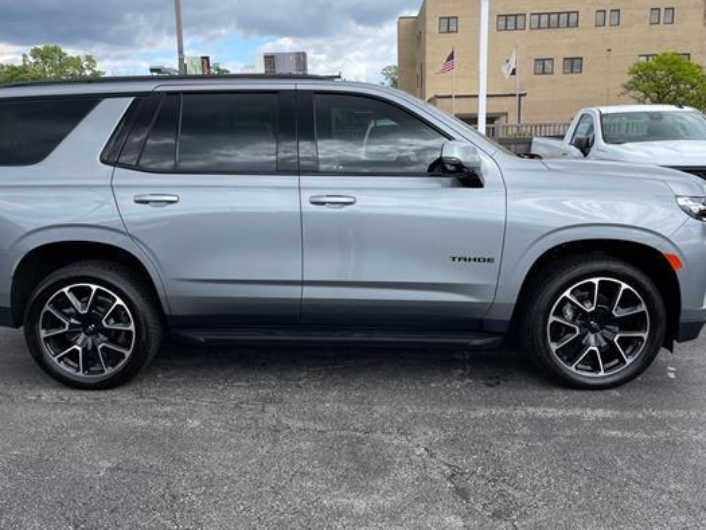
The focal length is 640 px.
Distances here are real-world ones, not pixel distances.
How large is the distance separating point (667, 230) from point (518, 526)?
204 cm

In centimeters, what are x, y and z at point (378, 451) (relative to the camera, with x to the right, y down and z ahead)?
(13, 97, 337)

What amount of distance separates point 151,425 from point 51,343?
99 centimetres

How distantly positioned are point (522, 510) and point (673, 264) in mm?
1860

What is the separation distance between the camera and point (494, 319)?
157 inches

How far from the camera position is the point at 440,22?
56.7 metres

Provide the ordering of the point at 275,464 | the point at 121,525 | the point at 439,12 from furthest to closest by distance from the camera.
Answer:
the point at 439,12, the point at 275,464, the point at 121,525

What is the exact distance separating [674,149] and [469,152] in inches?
220

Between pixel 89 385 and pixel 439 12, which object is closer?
pixel 89 385

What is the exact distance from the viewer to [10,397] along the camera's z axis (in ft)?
13.4

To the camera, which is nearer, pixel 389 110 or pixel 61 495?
pixel 61 495

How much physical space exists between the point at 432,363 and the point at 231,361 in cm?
145

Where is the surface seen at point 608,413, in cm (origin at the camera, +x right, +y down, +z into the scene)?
(147, 86, 381)

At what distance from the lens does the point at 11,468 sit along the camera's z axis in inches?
126

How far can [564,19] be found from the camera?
56.5 metres

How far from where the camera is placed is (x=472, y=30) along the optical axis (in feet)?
185

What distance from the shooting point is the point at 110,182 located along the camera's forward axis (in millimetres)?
3858

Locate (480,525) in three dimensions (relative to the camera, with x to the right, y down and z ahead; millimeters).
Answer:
(537, 1098, 2770)

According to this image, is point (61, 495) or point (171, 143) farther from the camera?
point (171, 143)

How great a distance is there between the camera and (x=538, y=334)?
3.99 metres

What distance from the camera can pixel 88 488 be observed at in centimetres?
301

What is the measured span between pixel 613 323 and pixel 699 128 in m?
6.41

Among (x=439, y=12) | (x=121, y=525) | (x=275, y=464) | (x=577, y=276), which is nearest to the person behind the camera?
(x=121, y=525)
